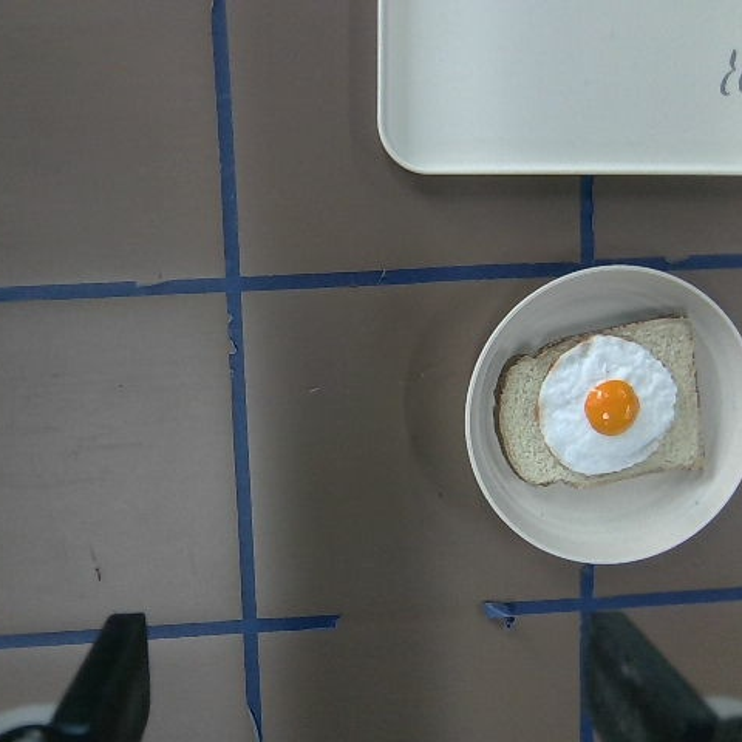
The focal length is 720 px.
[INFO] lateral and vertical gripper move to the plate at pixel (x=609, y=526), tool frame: right 19.7 centimeters, then down 8.6 centimeters
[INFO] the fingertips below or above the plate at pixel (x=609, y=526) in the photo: below
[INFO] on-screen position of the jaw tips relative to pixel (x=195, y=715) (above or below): above
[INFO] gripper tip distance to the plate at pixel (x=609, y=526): 39.4 centimeters
